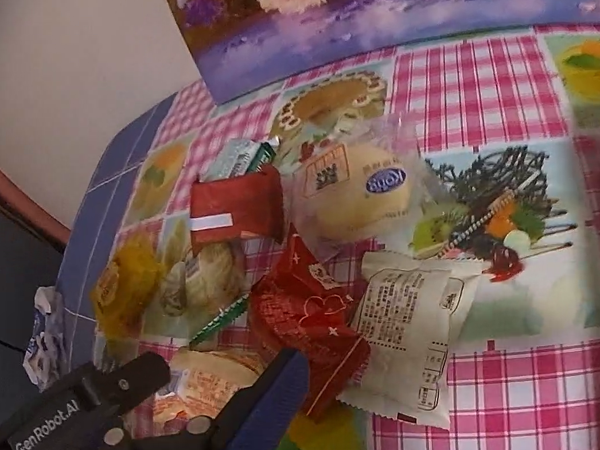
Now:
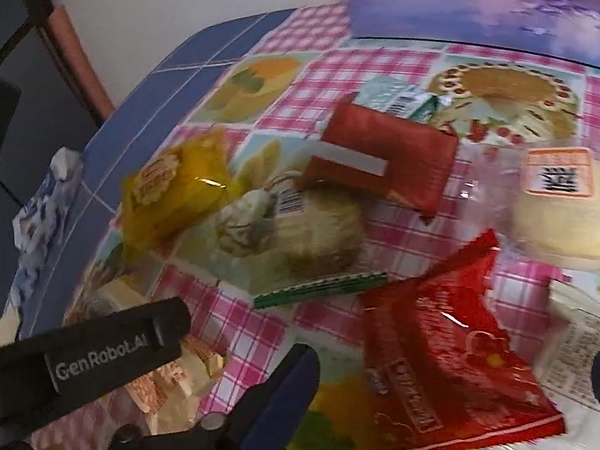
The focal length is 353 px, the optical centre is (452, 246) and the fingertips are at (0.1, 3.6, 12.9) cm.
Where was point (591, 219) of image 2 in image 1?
[348, 197]
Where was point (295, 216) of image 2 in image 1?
[196, 275]
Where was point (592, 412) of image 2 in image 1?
[398, 351]
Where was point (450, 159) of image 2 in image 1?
[273, 190]
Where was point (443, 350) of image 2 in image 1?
[277, 329]
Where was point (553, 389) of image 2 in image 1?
[366, 339]
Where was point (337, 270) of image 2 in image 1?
[232, 300]
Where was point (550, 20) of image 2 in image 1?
[350, 23]
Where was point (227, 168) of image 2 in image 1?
[155, 254]
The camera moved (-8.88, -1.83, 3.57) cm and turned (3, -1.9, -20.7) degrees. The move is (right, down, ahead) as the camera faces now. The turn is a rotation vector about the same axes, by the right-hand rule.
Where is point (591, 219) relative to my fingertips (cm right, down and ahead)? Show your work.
Same point in image 1: (348, 197)
Lens distortion: small
Corrected for the turn = (348, 197) rotated by (-3, 1.9, 20.7) degrees = (381, 185)
Shift in x = 381 - 591 = -210 px
Pixels from centre = 381 - 452 = -71 px
Depth = (focal length * move right - pixels from centre * move ahead) / shift = (353 * (-8.88) - (-71) * 3.57) / (-210) = (-3134.64 - (-253.47)) / (-210) = -2881.17 / (-210) = 13.7 cm
Right of the camera: about 5.7 cm
Down from the camera: about -1.1 cm
Offset = (right, down, depth) - fingertips = (5.7, -1.1, 13.7) - (0.1, 3.6, 12.9) = (5.6, -4.7, 0.8) cm
Would closing now pinch that exact spot? no
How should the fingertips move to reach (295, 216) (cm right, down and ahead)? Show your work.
Same point in image 1: (196, 275)
Lens distortion: too large to triangulate
Depth by eye: about 16.8 cm
Right of the camera: about -8.1 cm
Down from the camera: about -1.6 cm
Offset = (right, down, depth) - fingertips = (-8.1, -1.6, 16.8) - (0.1, 3.6, 12.9) = (-8.2, -5.2, 3.9) cm
Would closing now pinch that exact spot? no
